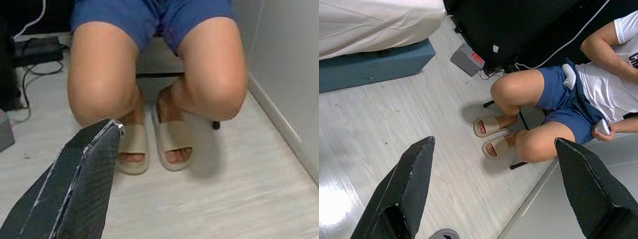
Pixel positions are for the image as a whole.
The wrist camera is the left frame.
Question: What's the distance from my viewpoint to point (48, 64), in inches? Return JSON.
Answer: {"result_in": 56.6}

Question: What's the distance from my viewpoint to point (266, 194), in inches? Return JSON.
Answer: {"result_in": 43.0}

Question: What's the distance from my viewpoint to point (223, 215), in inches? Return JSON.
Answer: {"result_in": 41.1}

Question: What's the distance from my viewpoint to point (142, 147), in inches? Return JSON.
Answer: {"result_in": 44.7}

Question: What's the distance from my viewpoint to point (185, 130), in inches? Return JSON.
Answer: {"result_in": 45.7}

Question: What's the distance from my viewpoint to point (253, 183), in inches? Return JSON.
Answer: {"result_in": 44.0}

